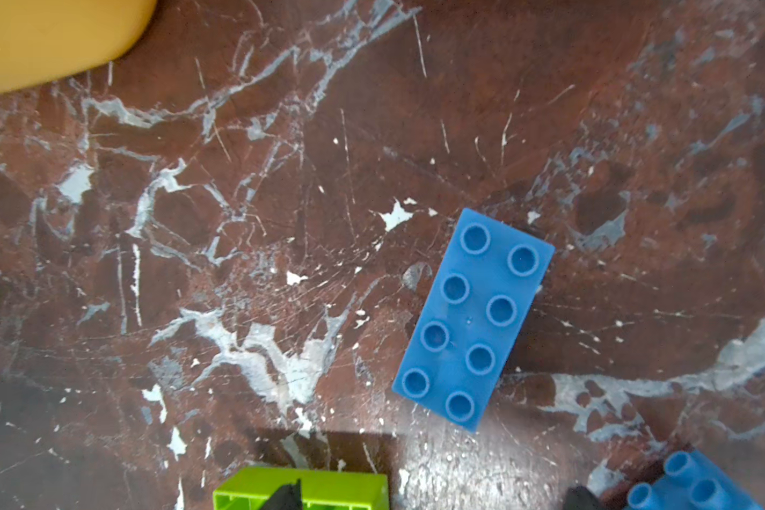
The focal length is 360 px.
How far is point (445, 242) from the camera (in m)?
0.139
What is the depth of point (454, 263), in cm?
12.1
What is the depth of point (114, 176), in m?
0.166
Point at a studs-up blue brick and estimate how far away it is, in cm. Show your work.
Position in the image: (474, 319)
Endpoints: (429, 410), (510, 227)
Apparent size = sqrt((510 - 429)**2 + (410 - 227)**2) = 200 px
Real size ~ 6.3 cm
Depth = focal length * real size / apparent size = 360 * 6.3 / 200 = 11.3 cm
